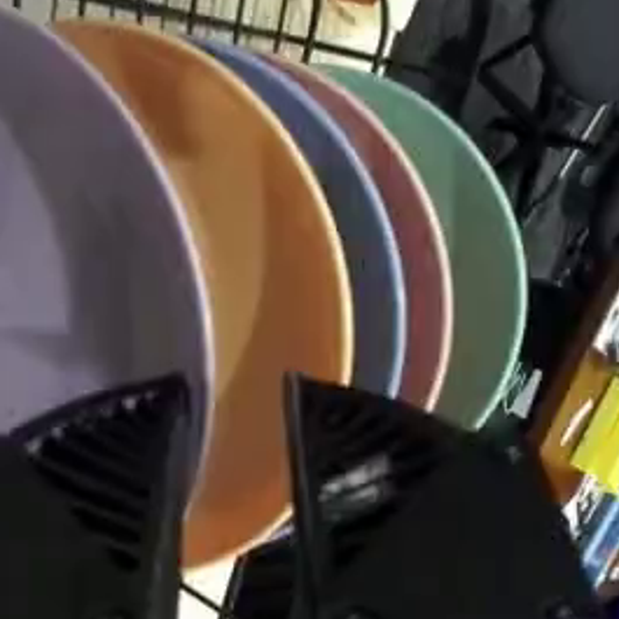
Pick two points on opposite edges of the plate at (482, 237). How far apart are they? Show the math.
Physical size ≈ 12.1 cm
Edge pixels: (398, 84), (503, 394)
Size in the image = √((503 − 398)² + (394 − 84)²) = 327 px
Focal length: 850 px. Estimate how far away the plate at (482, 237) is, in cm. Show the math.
Distance from the camera = focal length × physical size / size in the image = 850 × 12.1 / 327 = 31.5 cm
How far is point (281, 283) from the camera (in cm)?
25.4
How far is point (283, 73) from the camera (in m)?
0.274
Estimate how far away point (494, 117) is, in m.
2.471
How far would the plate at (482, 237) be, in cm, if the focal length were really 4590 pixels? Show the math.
Distance from the camera = focal length × physical size / size in the image = 4590 × 12.1 / 327 = 169.8 cm
